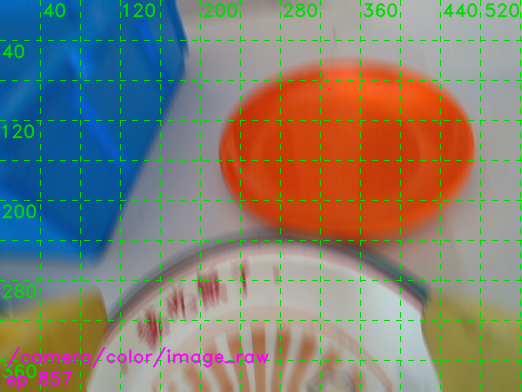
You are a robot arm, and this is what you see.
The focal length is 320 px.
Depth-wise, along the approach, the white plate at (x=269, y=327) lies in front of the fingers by 36mm.
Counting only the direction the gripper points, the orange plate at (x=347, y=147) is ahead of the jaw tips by 133mm.
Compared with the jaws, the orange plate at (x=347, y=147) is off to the right.
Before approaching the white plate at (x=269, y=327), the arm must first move 3mm to the right and 48mm down.
